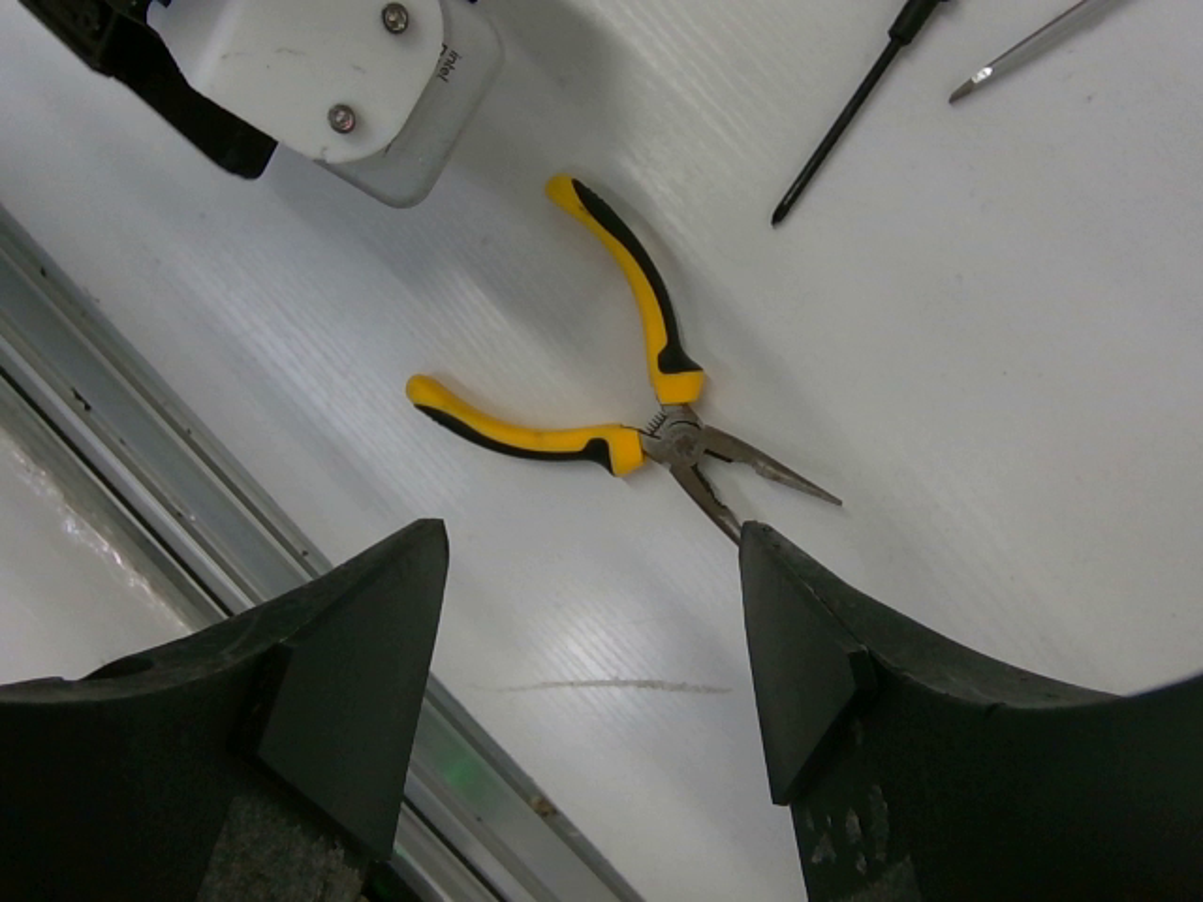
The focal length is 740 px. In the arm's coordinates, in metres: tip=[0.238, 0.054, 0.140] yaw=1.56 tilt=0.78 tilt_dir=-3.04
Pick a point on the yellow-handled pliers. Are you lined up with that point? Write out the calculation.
Yellow-handled pliers: at (681, 440)
Where the gripper would land if lowered straight down: (641, 467)
Offset right in the picture ~ 0.014 m
Offset up in the picture ~ 0.009 m
Picture right, in the arm's axes = (cos(yaw), sin(yaw)) = (cos(1.56), sin(1.56)) = (0.011, 1.000)
Picture up, in the arm's axes = (-sin(yaw), cos(yaw)) = (-1.000, 0.011)
Move = offset right * picture right + offset up * picture up = 0.014 * (0.011, 1.000) + 0.009 * (-1.000, 0.011) = (-0.009, 0.014) m
Goal = tip + move = (0.238, 0.054) + (-0.009, 0.014) = (0.229, 0.068) m
Length of the move = sqrt((-0.009)**2 + 0.014**2) = 0.017 m
Lined up (within 0.02 m)? 0.017 < 0.02, so yes
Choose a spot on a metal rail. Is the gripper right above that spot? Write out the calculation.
Metal rail: at (170, 395)
Where the gripper would land if lowered straight down: (641, 467)
Offset right in the picture ~ -0.194 m
Offset up in the picture ~ 0.024 m
Picture right, in the arm's axes = (cos(yaw), sin(yaw)) = (cos(1.56), sin(1.56)) = (0.011, 1.000)
Picture up, in the arm's axes = (-sin(yaw), cos(yaw)) = (-1.000, 0.011)
Move = offset right * picture right + offset up * picture up = -0.194 * (0.011, 1.000) + 0.024 * (-1.000, 0.011) = (-0.026, -0.194) m
Goal = tip + move = (0.238, 0.054) + (-0.026, -0.194) = (0.212, -0.140) m
Length of the move = sqrt((-0.026)**2 + (-0.194)**2) = 0.196 m
Lined up (within 0.02 m)? 0.196 >= 0.02, so no
